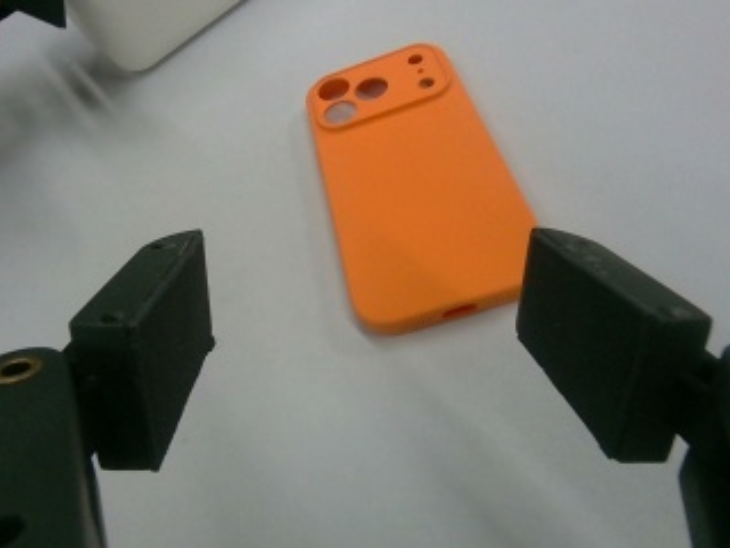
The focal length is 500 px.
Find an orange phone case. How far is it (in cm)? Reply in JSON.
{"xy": [430, 211], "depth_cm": 19.3}
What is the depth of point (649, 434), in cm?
7.8
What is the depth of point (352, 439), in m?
0.166
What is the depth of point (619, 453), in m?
0.080
